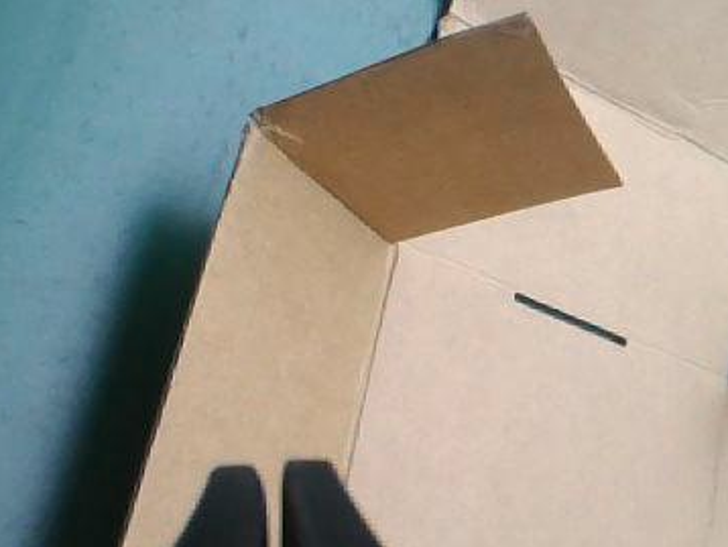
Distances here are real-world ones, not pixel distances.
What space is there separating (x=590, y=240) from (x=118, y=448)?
0.239 meters

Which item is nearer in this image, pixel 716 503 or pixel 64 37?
pixel 64 37

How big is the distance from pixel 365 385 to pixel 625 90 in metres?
0.208

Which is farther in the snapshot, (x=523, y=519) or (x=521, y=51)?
(x=523, y=519)

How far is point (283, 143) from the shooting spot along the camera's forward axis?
345 millimetres

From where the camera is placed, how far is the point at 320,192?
14.82 inches

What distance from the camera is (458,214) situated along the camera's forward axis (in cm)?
38.1

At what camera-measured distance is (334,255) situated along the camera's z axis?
0.387 meters

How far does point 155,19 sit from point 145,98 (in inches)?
1.24

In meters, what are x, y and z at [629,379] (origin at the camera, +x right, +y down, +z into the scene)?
(0.117, 0.047, 0.463)

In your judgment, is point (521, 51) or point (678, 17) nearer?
point (521, 51)

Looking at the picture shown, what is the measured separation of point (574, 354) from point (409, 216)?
0.112 metres

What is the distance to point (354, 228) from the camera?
0.395m

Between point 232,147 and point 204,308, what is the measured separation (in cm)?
7.4

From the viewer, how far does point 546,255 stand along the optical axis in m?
0.450

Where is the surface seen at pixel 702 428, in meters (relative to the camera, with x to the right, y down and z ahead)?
(0.154, 0.071, 0.483)

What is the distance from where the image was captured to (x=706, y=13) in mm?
508

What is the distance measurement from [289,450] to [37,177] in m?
0.132

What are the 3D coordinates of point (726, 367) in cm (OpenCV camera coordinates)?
(17.0, 4.4, 49.8)

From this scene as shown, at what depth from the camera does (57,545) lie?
31.5 centimetres

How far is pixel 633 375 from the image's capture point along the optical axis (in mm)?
465
